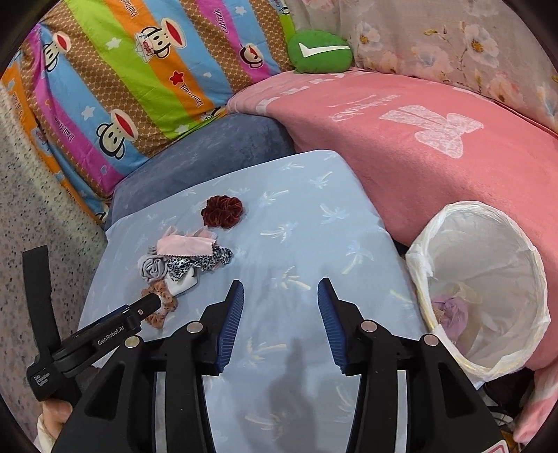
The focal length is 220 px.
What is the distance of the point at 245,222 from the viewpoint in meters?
0.36

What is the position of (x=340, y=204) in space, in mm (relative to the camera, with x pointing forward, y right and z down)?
(329, 94, -48)

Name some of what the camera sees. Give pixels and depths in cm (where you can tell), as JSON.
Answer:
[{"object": "pink blanket", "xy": [419, 139], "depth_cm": 31.7}, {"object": "striped monkey-print pillow", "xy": [122, 80]}, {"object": "white-lined bin", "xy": [523, 251]}, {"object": "lilac cloth", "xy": [452, 312], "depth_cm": 27.4}, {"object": "green round cushion", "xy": [319, 51], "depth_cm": 80.9}, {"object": "dark blue cushion", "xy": [209, 153], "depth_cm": 66.5}]

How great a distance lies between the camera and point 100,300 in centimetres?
34.4

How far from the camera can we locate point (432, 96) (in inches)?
17.93

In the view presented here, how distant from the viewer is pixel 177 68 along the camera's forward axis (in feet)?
2.10

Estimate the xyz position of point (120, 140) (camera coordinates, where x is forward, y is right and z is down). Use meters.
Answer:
(0.676, -0.687, -0.405)

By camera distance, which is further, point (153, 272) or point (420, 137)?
point (420, 137)

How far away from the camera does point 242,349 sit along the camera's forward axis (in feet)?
0.73

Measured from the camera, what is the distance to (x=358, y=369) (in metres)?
0.07

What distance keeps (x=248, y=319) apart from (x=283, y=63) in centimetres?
123.5

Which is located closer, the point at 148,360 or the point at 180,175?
the point at 148,360

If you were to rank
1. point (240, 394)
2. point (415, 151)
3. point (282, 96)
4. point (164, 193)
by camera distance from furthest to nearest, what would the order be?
point (282, 96), point (164, 193), point (415, 151), point (240, 394)

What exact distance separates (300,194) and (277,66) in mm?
999

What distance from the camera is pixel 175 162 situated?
69.8 centimetres

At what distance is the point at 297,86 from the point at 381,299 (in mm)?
861

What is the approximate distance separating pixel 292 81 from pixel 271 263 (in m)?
0.92

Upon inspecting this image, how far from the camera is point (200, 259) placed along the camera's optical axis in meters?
0.29
